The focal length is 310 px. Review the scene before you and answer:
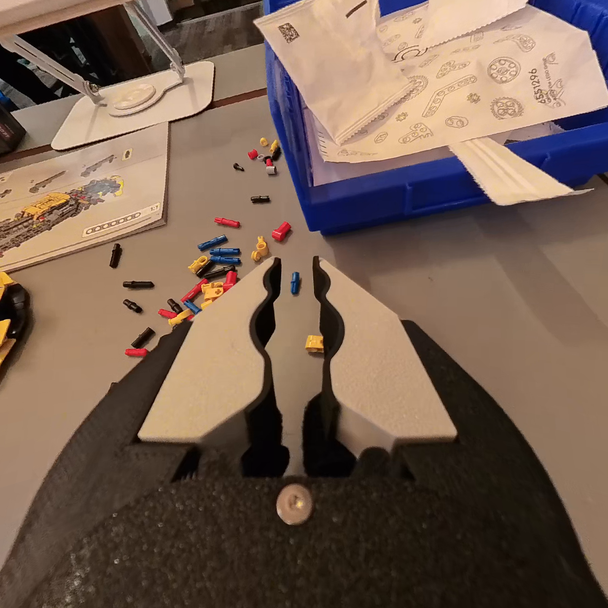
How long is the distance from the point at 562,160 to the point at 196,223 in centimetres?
26.0

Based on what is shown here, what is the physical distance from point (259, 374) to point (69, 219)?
0.334m

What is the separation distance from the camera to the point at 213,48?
2.420m

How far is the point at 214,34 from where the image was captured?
2583mm

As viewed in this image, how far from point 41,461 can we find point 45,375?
5.8cm

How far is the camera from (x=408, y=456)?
6.2 centimetres

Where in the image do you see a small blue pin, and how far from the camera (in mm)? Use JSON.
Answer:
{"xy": [295, 282], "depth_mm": 209}

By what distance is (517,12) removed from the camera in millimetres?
219

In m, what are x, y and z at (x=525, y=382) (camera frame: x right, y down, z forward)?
(0.112, 0.039, 0.157)

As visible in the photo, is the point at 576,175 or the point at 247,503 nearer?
the point at 247,503

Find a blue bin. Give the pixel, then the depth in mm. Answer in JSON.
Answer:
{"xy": [470, 105], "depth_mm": 188}

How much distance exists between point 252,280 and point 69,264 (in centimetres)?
24.6

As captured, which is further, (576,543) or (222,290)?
(222,290)

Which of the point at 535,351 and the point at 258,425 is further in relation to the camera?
the point at 535,351

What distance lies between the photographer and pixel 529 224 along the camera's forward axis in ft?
0.672

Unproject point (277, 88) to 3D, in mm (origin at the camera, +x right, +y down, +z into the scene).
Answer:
(-14, -119, 164)

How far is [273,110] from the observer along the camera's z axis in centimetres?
14.7

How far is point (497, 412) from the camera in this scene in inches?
2.73

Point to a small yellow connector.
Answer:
(314, 344)

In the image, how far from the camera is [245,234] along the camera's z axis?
24.9 centimetres
